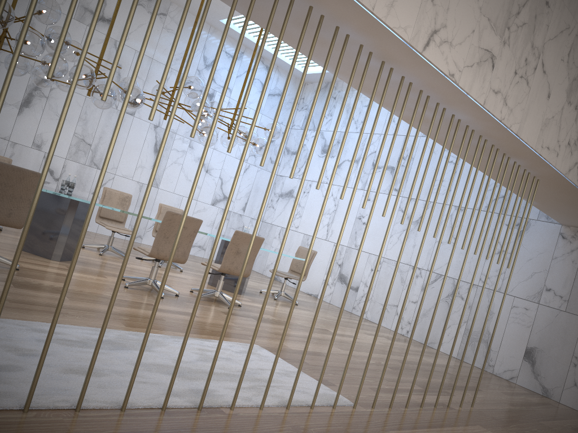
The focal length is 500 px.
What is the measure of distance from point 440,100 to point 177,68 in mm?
7911

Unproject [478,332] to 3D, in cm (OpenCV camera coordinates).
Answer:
(307, 188, 808)

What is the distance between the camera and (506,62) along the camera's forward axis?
3.89 meters

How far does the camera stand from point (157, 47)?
10.3 metres

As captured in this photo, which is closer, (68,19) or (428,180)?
(68,19)

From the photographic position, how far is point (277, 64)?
39.9 ft

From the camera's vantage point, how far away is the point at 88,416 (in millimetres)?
2431

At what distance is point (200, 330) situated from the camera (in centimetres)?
483

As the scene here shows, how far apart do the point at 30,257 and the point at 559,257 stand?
7.22m

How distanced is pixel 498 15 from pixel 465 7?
1.42ft

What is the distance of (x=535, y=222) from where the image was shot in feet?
25.8

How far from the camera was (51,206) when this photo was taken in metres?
6.01

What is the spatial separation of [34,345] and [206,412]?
1146 mm

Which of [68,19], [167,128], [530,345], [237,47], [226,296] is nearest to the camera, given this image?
[68,19]

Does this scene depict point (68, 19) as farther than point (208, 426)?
No

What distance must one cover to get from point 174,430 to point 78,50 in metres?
5.55

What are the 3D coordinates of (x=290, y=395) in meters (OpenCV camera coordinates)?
(0.01, 1.21, 3.39)

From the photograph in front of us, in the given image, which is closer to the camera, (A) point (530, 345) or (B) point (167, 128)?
(B) point (167, 128)

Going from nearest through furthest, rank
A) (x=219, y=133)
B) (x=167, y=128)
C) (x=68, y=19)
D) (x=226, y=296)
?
(x=68, y=19), (x=167, y=128), (x=226, y=296), (x=219, y=133)

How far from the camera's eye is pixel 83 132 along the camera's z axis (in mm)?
9647

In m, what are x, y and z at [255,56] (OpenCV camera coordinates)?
(-0.78, -3.78, 11.84)

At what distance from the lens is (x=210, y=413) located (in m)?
2.92

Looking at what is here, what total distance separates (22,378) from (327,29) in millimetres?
2723
